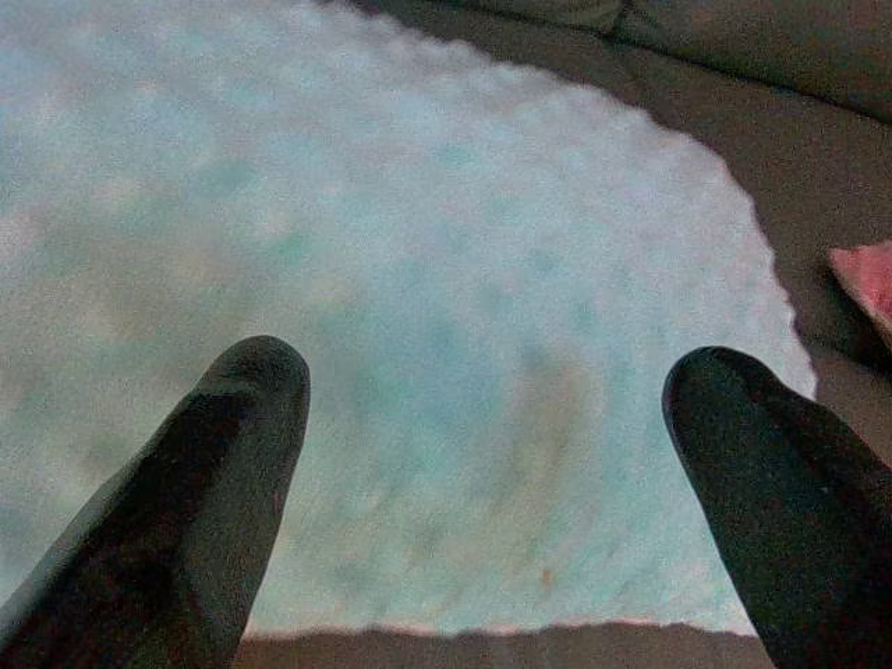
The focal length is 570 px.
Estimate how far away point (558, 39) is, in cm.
41.4
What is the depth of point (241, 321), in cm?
11.0
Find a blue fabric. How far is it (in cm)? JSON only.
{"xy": [420, 251], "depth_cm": 13.1}
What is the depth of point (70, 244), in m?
0.099
